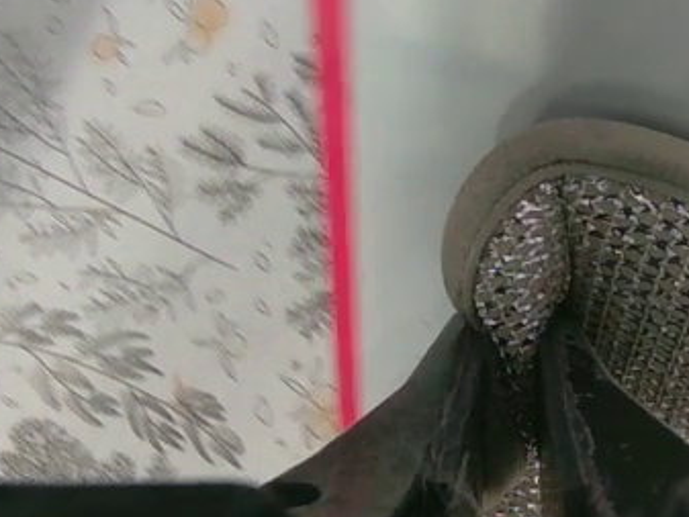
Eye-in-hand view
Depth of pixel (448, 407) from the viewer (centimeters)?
10.2 centimeters.
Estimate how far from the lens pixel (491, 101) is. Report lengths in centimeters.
14.8 centimeters.
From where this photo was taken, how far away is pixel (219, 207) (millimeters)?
314 millimeters.
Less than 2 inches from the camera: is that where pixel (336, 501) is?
No.
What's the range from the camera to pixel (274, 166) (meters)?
0.306 meters.
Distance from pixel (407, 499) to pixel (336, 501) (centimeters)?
0.6 centimeters.
